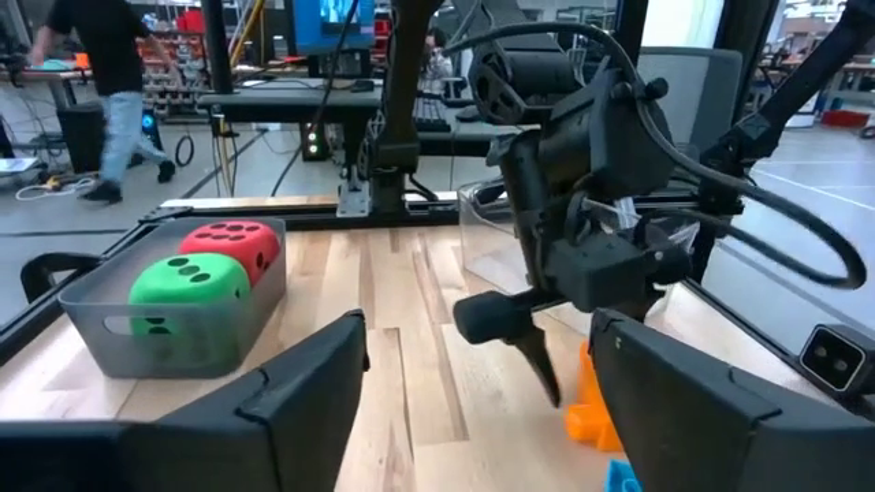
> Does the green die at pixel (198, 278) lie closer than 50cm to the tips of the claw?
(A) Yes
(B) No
(A) Yes
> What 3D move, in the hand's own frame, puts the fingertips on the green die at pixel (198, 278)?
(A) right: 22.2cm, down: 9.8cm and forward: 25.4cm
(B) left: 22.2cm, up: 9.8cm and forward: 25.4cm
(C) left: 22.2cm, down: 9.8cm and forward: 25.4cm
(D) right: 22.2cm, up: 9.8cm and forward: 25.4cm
(C) left: 22.2cm, down: 9.8cm and forward: 25.4cm
